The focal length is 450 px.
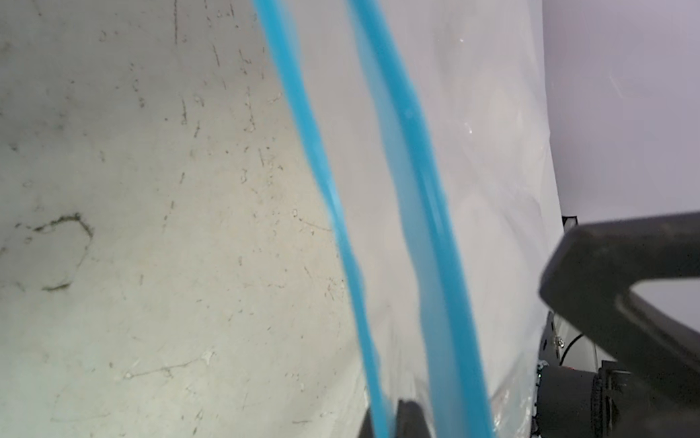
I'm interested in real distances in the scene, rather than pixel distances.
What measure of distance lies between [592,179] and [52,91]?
0.65 m

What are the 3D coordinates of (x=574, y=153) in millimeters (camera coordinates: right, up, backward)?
(326, 90, -620)

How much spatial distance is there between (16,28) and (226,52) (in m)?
0.07

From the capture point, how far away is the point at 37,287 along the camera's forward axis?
137mm

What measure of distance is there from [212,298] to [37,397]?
0.06 m

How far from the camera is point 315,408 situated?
0.22 m

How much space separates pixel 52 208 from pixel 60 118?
0.081ft

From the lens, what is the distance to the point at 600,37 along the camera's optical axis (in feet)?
1.78

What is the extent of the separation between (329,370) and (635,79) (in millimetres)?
548

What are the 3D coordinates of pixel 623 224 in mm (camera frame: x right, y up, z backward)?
(49, -1, -76)

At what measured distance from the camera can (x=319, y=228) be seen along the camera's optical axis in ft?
0.73

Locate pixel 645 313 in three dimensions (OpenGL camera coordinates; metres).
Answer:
(0.058, -0.017, -0.086)

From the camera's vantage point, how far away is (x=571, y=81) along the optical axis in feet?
1.91

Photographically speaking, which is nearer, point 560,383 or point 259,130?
point 259,130

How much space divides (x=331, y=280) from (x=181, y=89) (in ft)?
0.36

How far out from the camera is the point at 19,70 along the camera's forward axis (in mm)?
132

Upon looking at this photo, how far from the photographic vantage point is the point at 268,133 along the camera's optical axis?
20.0cm

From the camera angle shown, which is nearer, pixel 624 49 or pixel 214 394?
pixel 214 394

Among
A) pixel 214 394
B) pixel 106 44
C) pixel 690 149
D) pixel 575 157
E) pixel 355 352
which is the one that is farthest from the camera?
pixel 575 157

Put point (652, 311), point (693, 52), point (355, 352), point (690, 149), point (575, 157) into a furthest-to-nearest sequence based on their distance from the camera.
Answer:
1. point (575, 157)
2. point (690, 149)
3. point (693, 52)
4. point (355, 352)
5. point (652, 311)

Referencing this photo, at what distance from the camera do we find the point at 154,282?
162mm

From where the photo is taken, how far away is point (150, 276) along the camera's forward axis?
0.16 m

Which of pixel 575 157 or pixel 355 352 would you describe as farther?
pixel 575 157
